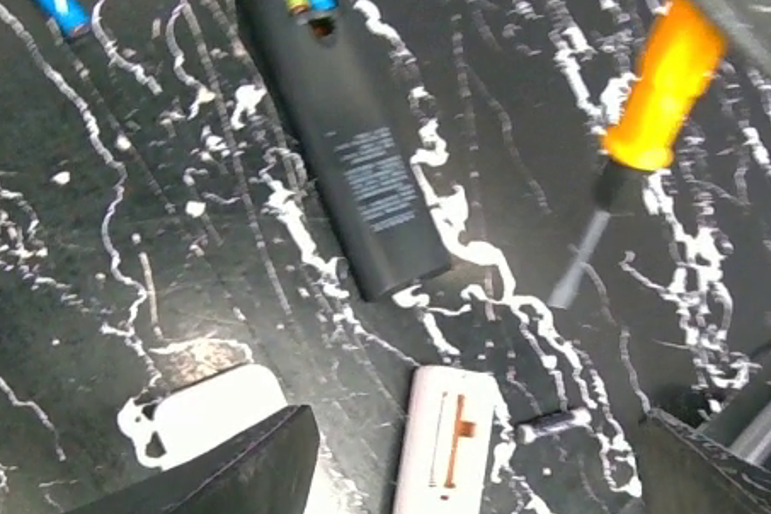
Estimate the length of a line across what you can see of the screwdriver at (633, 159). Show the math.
Physical size ≈ 1.8 cm
Edges: (600, 143), (659, 171)
Apparent size = √((659 − 600)² + (171 − 143)²) = 65 px
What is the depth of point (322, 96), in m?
0.290
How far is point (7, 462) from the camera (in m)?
0.242
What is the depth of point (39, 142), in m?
0.251
